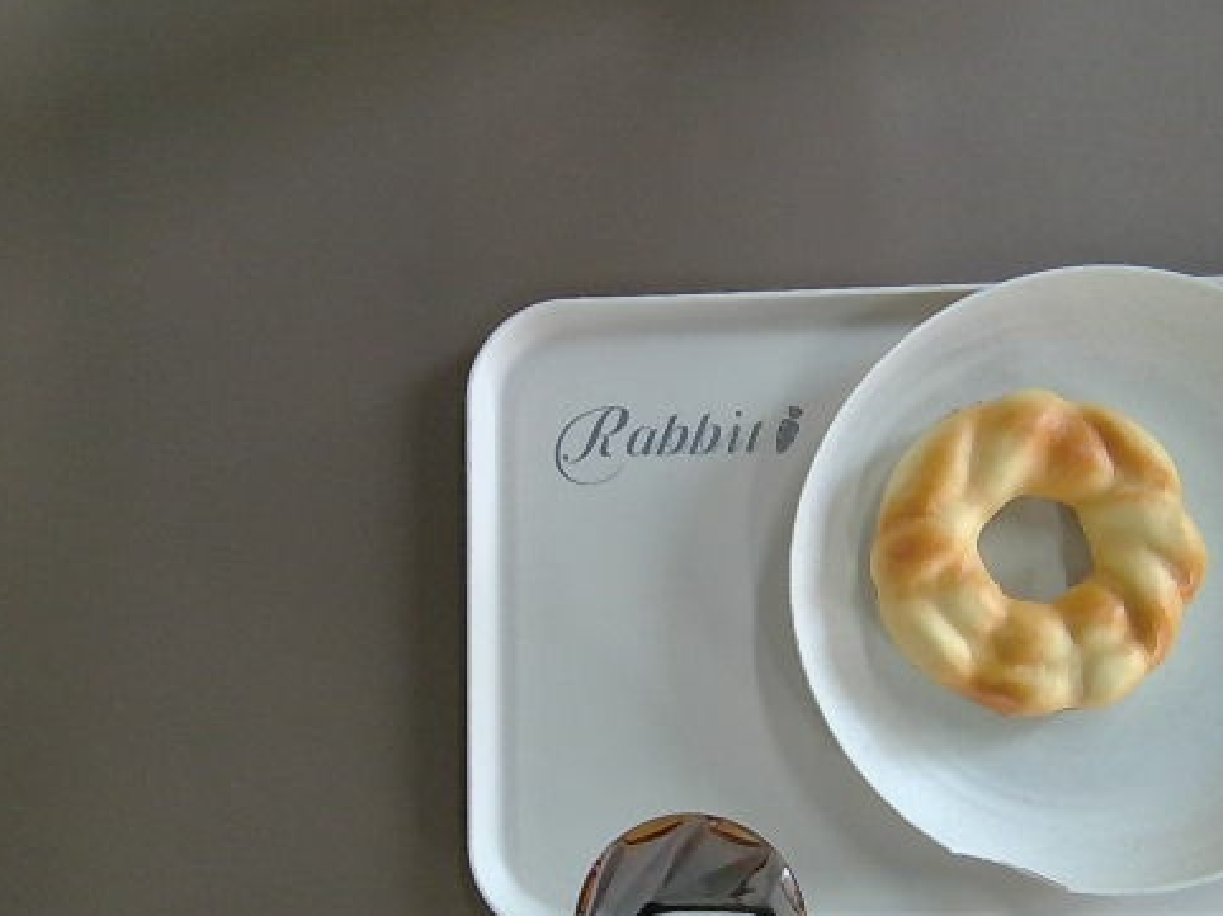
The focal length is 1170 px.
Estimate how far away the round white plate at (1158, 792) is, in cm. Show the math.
True span ≈ 19.9 cm
Edges: (1018, 866), (1208, 282)
Apparent span = sqrt((1208 - 1018)^2 + (866 - 282)^2) = 614 px
Depth = focal length * true span / apparent span = 1170 * 19.9 / 614 = 37.9 cm
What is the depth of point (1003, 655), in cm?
37.3
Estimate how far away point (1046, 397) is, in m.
0.380
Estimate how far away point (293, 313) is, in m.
0.429
